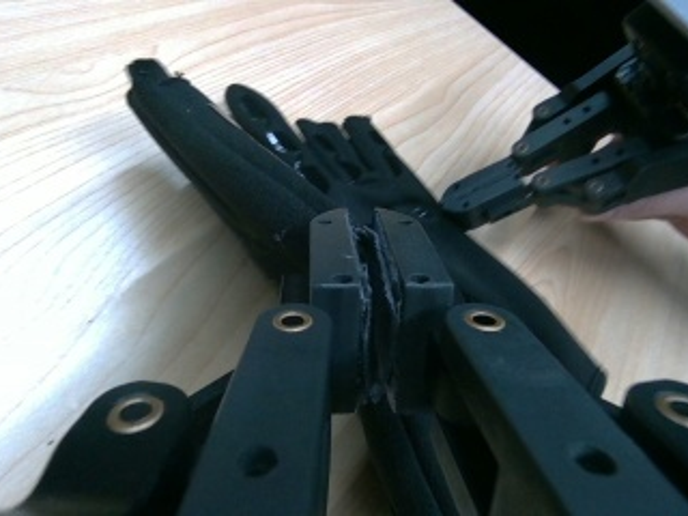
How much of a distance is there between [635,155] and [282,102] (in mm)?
175

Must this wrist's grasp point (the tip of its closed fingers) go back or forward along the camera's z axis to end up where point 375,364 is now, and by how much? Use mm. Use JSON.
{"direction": "back", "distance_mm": 20}

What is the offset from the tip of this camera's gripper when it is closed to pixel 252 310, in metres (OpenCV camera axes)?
(-0.042, 0.014, 0.068)

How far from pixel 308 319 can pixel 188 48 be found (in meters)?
0.227

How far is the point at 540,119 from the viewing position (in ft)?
0.769

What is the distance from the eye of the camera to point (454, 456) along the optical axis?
0.075 m

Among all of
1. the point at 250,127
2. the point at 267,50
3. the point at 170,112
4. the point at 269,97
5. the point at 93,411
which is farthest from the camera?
the point at 267,50

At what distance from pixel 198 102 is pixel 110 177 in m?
0.049

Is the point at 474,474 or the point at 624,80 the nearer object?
the point at 474,474

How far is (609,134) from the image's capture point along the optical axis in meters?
0.237

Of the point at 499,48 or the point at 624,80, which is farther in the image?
the point at 499,48

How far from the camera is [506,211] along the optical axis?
23.1 cm

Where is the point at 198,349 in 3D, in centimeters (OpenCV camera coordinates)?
(-5.2, 3.3, 16.4)

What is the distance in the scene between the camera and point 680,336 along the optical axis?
0.969 ft

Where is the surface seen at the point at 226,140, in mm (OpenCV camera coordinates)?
(-42, -42, 166)

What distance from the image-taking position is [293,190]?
0.161 m

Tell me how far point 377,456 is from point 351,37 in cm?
28.7

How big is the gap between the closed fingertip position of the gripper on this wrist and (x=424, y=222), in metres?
0.117

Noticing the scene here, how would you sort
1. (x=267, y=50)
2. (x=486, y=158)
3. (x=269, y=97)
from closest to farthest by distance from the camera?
(x=269, y=97) → (x=267, y=50) → (x=486, y=158)

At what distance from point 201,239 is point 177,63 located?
0.365 ft

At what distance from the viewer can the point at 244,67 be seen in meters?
0.261

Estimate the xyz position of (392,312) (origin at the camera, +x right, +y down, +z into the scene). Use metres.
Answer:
(0.009, 0.010, 0.089)

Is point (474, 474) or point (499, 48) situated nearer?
point (474, 474)

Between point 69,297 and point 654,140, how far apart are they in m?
0.241

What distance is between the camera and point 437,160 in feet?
0.959

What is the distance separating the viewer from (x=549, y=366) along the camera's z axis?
6.6 centimetres

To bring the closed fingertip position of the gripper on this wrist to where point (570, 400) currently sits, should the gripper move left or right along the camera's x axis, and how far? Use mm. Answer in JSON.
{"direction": "right", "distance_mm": 22}
